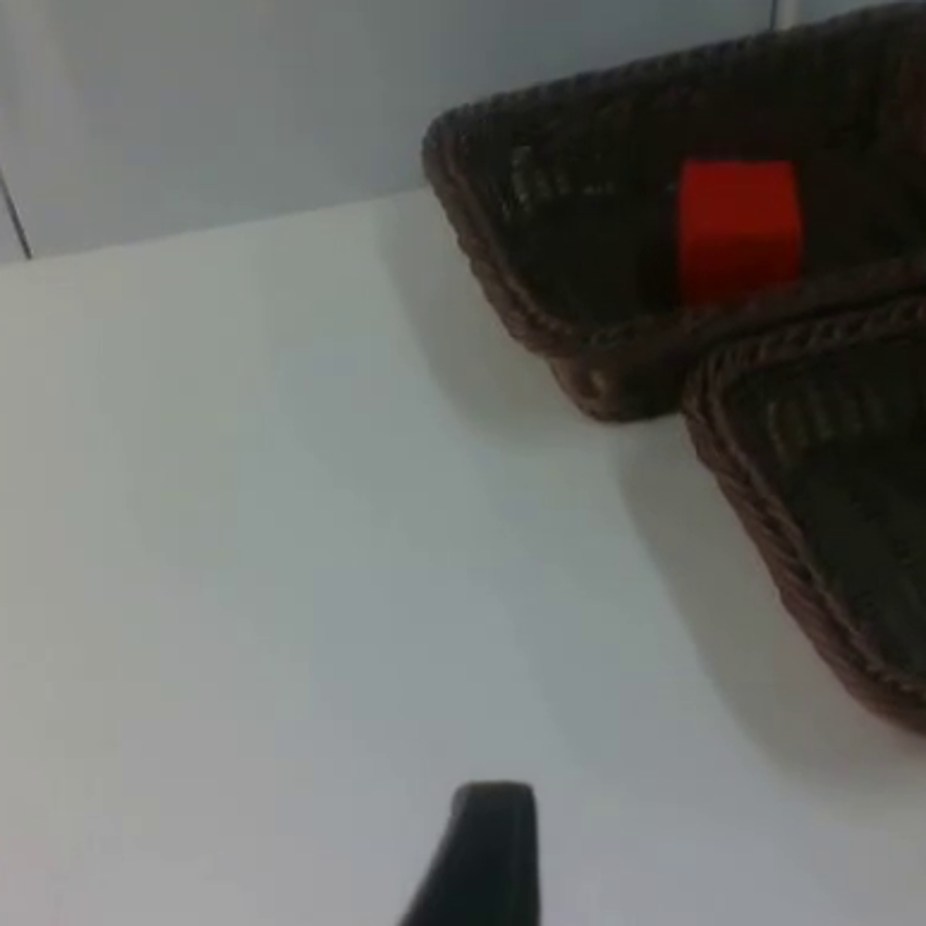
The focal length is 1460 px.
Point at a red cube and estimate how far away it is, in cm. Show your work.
Location: (740, 206)
Edges: (680, 233), (802, 233)
Span in the image = 802 - 680 = 122 px
Real span ≈ 5.1 cm
Distance from the camera = focal length * real span / span in the image = 1460 * 5.1 / 122 = 61.0 cm
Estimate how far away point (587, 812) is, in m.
0.511
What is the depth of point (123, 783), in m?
0.532
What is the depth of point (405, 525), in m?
0.612
